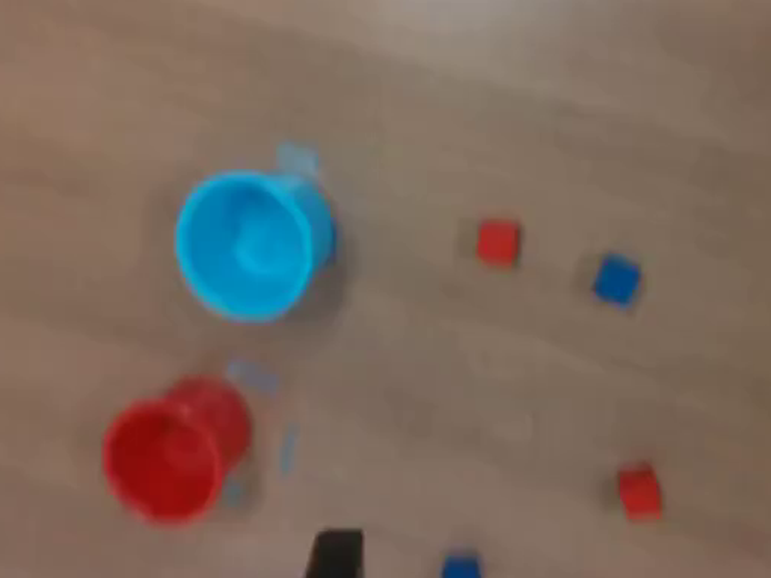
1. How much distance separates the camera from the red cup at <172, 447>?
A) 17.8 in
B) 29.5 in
B)
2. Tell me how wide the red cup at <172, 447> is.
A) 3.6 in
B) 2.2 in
A)
